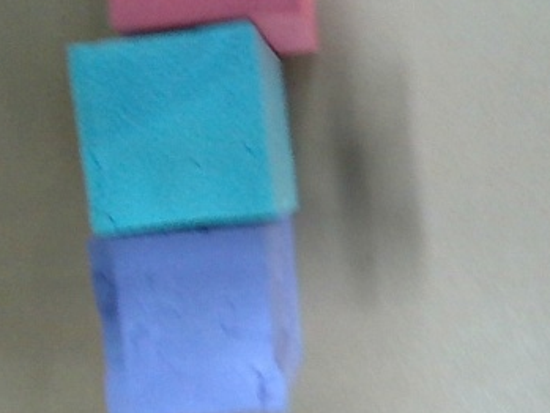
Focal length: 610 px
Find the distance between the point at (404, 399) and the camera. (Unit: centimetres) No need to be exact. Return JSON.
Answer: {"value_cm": 24}
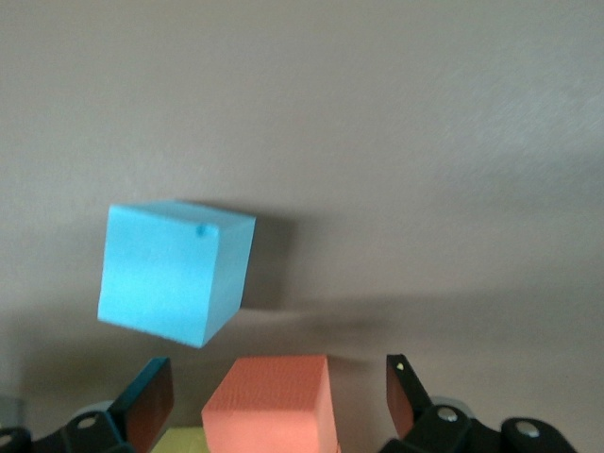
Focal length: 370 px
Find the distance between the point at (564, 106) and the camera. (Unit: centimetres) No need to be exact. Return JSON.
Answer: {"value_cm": 19}
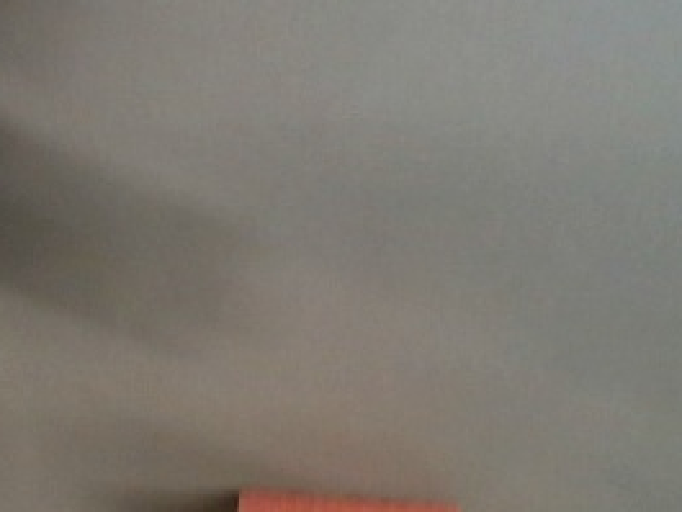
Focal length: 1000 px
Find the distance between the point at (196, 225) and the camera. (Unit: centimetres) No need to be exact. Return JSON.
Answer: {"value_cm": 23}
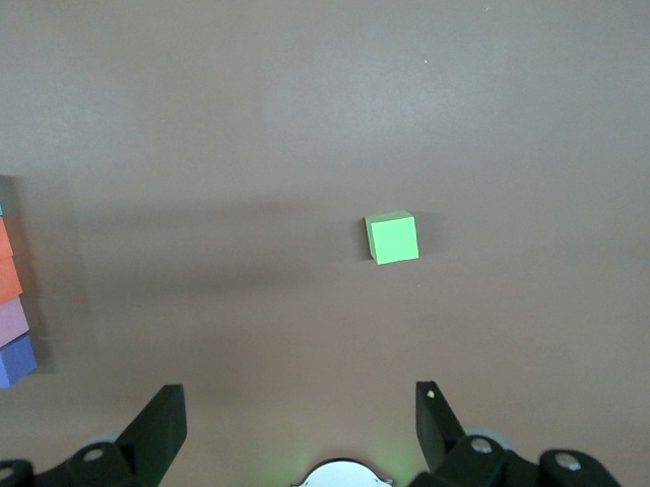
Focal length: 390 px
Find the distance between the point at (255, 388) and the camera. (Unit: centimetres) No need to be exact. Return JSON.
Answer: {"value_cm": 66}
